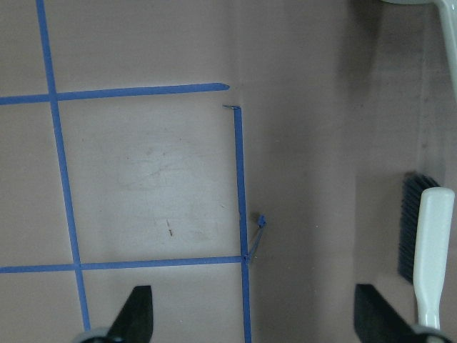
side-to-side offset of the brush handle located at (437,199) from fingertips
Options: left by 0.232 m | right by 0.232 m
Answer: right by 0.232 m
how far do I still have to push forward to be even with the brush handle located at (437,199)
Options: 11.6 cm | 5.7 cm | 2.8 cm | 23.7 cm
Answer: 23.7 cm
